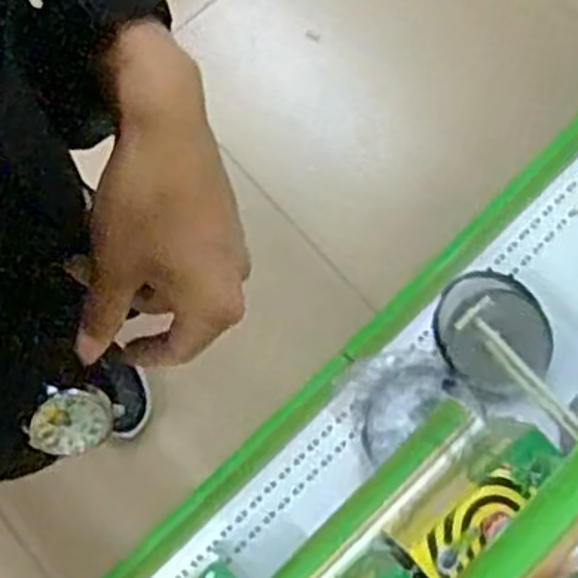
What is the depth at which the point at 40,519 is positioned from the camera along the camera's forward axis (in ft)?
4.318

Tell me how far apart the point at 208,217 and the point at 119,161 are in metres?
0.046

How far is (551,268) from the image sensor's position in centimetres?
122.4

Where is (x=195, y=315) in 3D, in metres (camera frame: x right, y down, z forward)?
(-0.042, 0.011, 0.391)

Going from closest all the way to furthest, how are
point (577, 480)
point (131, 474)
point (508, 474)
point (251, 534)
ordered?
1. point (577, 480)
2. point (508, 474)
3. point (251, 534)
4. point (131, 474)

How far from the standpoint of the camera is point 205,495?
124.3cm

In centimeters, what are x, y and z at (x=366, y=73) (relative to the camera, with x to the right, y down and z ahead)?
(13.0, -36.1, 141.7)

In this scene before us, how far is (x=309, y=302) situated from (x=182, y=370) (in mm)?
222

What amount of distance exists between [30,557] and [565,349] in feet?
2.649

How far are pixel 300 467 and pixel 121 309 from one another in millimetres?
824

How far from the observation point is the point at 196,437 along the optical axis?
131.9 cm

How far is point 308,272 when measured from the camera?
53.32 inches

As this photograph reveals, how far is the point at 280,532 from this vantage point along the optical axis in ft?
3.772

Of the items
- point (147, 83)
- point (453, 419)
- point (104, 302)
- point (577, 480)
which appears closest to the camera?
point (147, 83)

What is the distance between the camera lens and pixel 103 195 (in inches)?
14.06

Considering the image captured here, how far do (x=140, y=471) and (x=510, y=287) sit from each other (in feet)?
1.939

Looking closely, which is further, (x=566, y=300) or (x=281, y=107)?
(x=281, y=107)

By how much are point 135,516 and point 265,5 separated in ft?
2.762

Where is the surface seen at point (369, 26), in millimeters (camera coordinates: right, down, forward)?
(138, -446, 1424)

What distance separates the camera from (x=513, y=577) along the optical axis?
0.474 metres

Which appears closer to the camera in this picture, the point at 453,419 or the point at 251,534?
the point at 453,419

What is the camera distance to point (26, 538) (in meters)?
1.311

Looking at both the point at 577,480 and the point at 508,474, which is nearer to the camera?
the point at 577,480
